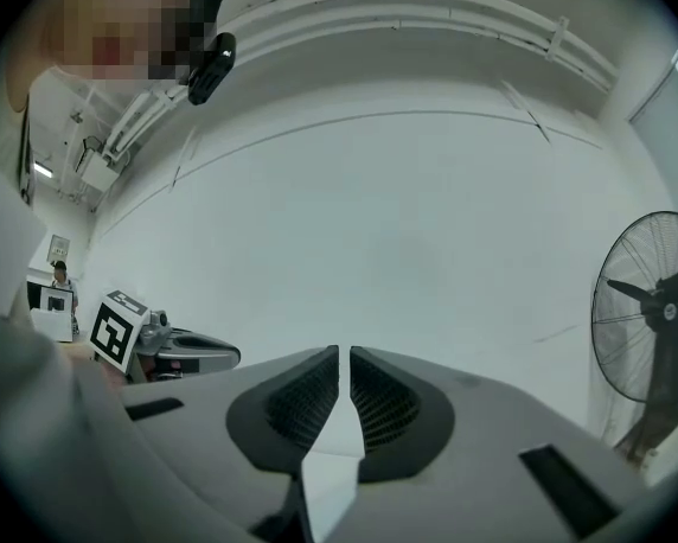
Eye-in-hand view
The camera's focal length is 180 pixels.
How far off is the spot at pixel (x=287, y=209) from whoever took this picture? No need to be exact.
Answer:
70 centimeters
Can you tell how far the spot at pixel (x=288, y=295) is from the camera? No need to be exact.
Answer:
64 centimeters
Is the spot at pixel (x=440, y=304) in front of the spot at pixel (x=249, y=331), as seen from the camera? (Y/N)
Answer:
Y
How far off is the spot at pixel (x=288, y=295) from the spot at pixel (x=287, y=209)? No need to be exact.
Answer:
35 centimeters
Tell me how far into the scene the spot at pixel (x=254, y=154) sits, measured from the camera. No need to be exact.
Answer:
81 centimeters
